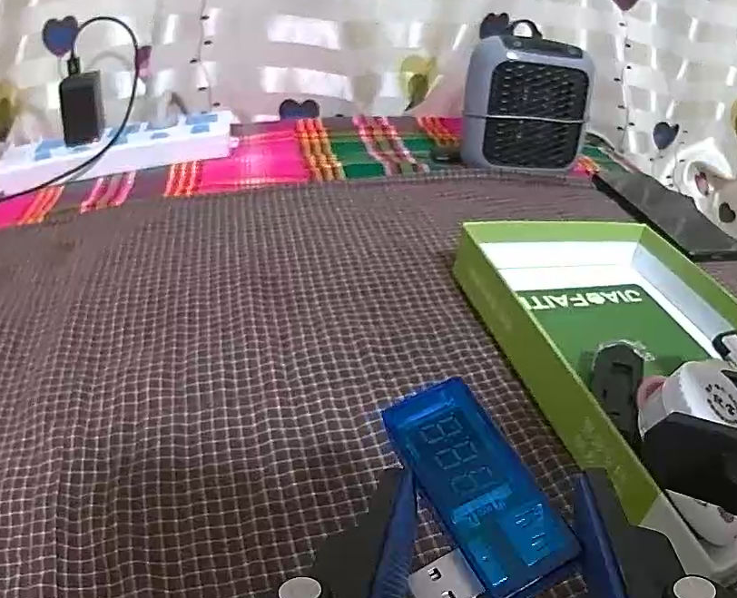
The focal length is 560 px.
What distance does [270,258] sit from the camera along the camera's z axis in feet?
1.183

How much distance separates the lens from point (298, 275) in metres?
0.345

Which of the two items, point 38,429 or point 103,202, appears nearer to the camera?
point 38,429

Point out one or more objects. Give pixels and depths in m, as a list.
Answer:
- checked brown cloth (84, 405): 0.248 m
- blue usb meter (479, 491): 0.108 m

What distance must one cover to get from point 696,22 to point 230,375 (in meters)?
0.699

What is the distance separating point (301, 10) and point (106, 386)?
437mm

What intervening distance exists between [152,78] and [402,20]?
27.6 centimetres

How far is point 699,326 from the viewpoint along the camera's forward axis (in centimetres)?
31.1

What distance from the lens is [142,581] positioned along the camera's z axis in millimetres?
177

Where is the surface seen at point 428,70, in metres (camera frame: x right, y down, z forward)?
(0.059, -0.262, 0.601)

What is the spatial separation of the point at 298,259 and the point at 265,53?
12.37 inches

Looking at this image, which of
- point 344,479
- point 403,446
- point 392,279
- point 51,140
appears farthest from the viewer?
point 51,140

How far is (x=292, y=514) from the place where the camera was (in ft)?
0.679

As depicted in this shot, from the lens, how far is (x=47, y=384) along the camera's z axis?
25.5 centimetres

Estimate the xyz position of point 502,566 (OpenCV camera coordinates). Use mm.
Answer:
(24, 52, 97)

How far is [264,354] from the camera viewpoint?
0.927 ft

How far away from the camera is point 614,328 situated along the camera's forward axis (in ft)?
1.005

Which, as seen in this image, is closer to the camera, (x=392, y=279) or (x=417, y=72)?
(x=392, y=279)
